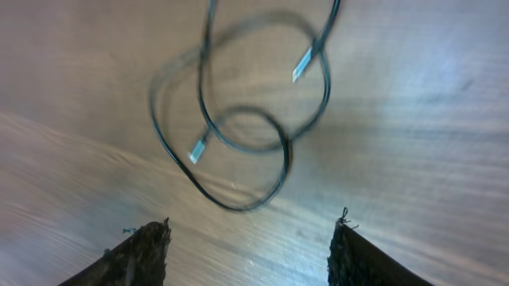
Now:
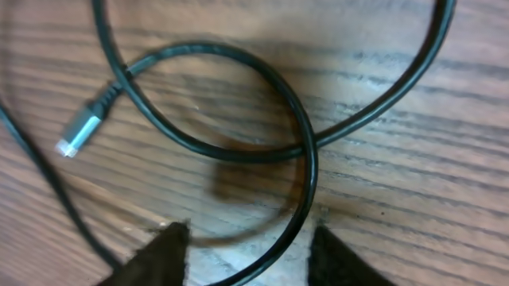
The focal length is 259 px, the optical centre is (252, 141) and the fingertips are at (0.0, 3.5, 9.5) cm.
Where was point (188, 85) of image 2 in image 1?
[237, 128]
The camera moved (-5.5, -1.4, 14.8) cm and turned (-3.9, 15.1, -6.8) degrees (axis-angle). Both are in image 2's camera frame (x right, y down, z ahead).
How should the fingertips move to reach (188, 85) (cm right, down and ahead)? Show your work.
Match in image 1: (237, 128)
Lens distortion: small, but there's too little parallax to triangulate reliably
Estimated depth ~ 11.2 cm
Right of the camera = (x - centre x) * depth / focal length = (188 - 252) * 11.2 / 259 = -2.8 cm
Down from the camera = (y - centre y) * depth / focal length = (85 - 141) * 11.2 / 259 = -2.4 cm
From the fingertips = (right, down, depth) - fingertips = (-2.8, -2.4, 11.2) - (0.0, 3.5, 9.5) = (-2.8, -5.9, 1.7) cm
Is that point where the fingertips would close? no
